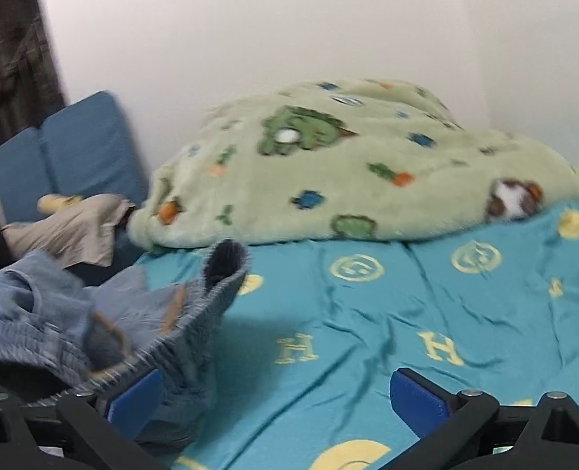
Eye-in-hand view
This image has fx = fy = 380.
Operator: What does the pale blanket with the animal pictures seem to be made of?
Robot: It seems to be made of a soft, fleecy fabric.
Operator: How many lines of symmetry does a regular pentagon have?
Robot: A regular pentagon has five lines of symmetry.
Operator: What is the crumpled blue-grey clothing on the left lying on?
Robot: On the teal sheet
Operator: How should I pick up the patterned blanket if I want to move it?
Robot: Grip a fold or edge firmly and lift it slowly so it doesn't drag or snag.
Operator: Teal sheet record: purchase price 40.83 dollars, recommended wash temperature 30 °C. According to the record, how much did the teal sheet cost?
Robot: 40.83 dollars
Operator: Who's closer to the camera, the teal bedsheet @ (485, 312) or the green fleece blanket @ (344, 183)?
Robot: teal bedsheet
